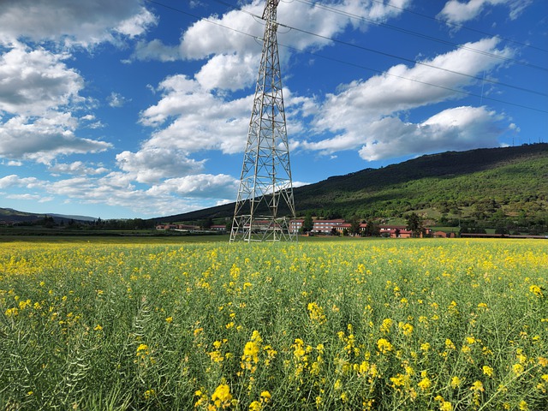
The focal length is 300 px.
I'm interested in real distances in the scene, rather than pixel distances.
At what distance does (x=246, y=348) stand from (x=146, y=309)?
146cm

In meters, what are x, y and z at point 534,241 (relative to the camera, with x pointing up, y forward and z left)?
(-4.86, 40.66, -35.69)

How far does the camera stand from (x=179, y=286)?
6016 millimetres

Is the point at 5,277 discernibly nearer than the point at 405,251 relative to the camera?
Yes

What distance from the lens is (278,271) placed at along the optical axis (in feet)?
24.8

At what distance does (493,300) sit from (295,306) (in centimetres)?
339

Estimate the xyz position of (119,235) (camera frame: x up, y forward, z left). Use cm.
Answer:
(-526, 5294, 2754)

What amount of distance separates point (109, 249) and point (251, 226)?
972 cm

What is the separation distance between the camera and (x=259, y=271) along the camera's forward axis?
6.72 metres

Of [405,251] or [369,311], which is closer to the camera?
[369,311]

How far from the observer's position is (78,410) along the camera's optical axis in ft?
7.28

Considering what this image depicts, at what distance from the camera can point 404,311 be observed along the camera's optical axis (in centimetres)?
452

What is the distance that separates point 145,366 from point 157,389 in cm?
34

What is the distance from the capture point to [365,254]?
12844mm

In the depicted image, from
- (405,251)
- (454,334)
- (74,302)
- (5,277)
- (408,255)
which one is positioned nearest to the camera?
(454,334)

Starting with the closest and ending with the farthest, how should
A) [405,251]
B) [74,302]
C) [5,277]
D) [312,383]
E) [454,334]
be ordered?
1. [312,383]
2. [454,334]
3. [74,302]
4. [5,277]
5. [405,251]

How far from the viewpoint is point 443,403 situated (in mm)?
2297

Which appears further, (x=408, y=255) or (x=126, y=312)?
(x=408, y=255)

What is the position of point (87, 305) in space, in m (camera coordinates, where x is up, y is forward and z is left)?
(-1.54, 4.60, 2.88)

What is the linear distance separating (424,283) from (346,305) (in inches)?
121

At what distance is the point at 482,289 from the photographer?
19.6 ft

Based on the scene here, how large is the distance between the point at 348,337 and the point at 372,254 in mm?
10244

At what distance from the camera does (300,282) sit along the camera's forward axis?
5.94 meters
